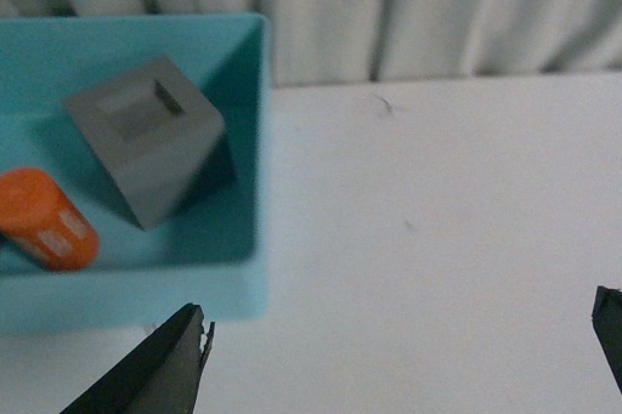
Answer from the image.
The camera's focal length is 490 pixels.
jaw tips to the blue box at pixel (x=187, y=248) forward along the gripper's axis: 9.5 in.
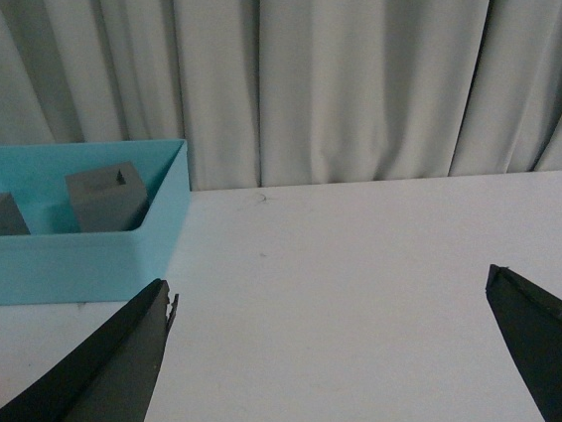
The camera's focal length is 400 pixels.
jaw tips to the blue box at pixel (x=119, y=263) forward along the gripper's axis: 9.9 in.
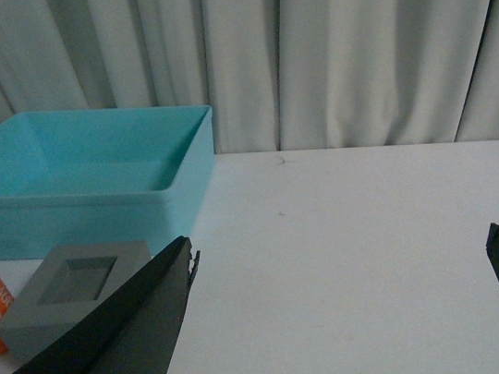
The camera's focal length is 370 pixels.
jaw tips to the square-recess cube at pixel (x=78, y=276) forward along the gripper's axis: 6.7 in.
